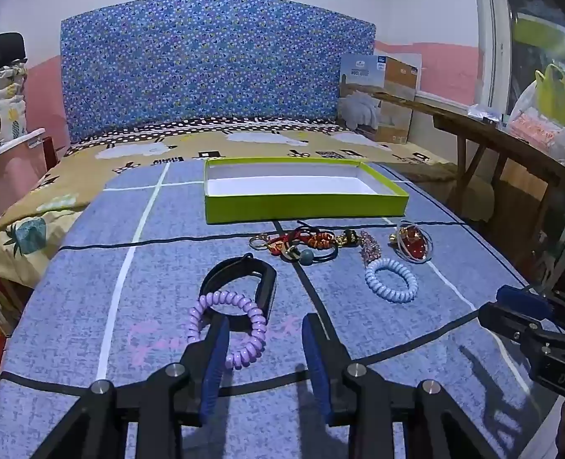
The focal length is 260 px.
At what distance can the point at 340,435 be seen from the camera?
0.332 feet

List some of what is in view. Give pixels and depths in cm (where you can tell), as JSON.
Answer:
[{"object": "black band", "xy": [241, 285]}, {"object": "green box", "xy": [301, 208], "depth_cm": 29.8}, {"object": "blue bedspread", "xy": [151, 285], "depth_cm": 18.6}, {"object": "purple coil bracelet", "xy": [228, 331]}]

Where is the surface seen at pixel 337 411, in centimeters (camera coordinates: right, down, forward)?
(1.6, 5.0, 5.7)

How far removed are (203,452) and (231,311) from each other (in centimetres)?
10.3

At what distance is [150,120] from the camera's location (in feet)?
3.94

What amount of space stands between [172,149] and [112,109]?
2.305 ft

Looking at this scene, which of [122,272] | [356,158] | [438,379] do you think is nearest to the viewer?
[438,379]

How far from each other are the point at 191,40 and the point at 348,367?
154.4 cm

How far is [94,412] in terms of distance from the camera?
43mm

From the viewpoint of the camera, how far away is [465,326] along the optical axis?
172mm

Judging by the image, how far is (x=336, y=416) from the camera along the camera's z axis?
5.7 centimetres

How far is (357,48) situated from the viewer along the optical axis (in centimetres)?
136.2

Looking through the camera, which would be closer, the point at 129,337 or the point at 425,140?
the point at 129,337

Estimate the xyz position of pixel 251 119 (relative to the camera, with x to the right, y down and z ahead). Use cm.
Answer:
(-16.8, -64.7, 139.7)

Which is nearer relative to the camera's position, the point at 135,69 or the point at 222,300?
the point at 222,300

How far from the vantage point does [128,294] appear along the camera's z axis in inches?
6.79

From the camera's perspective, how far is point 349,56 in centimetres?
128.7

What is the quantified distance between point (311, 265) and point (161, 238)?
0.501 ft
